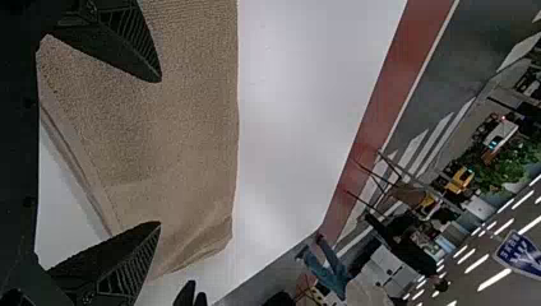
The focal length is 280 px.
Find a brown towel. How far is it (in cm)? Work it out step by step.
Location: (146, 137)
Edges: (53, 140), (237, 137)
Size in pixels = √((237 − 53)² + (140 − 137)²) = 184 px
True size ≈ 18.5 cm
Distance from the camera = focal length × true size / size in pixels = 280 × 18.5 / 184 = 28.2 cm
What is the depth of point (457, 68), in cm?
352.2
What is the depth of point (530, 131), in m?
7.954
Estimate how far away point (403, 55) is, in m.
2.433
